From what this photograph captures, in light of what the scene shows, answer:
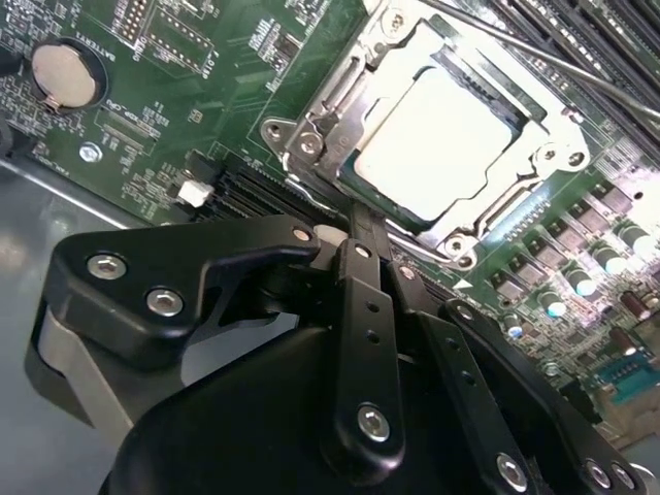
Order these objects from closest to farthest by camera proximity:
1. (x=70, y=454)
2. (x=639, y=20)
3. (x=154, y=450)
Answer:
(x=154, y=450)
(x=639, y=20)
(x=70, y=454)

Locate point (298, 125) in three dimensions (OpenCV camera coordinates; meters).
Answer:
(-0.010, -0.042, 0.143)

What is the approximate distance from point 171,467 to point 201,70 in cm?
12.5

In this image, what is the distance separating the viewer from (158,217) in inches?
6.66

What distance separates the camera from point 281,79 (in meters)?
0.14

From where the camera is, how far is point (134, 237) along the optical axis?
82 mm

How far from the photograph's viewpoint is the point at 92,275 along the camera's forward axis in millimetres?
69

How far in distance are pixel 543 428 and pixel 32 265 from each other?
0.19 meters

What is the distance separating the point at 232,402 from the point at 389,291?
6.5 cm

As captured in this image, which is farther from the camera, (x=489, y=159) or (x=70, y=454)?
(x=70, y=454)

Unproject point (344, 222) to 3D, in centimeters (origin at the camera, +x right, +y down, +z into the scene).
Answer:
(0.6, -0.9, 15.9)

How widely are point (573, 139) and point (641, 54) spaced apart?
31 mm

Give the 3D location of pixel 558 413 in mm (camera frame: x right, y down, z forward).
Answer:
(51, 37, 90)

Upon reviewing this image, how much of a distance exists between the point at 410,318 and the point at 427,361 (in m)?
0.02

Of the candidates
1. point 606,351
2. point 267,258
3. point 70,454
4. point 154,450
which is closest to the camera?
point 154,450

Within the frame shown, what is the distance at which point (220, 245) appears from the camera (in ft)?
0.30

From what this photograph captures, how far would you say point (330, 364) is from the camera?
76 mm

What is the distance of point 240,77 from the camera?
13.9 centimetres

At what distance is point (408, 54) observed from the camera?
127 millimetres

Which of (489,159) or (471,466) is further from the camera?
(489,159)

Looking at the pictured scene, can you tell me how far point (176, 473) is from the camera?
0.05m

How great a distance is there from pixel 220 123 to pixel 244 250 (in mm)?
71

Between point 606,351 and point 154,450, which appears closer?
point 154,450
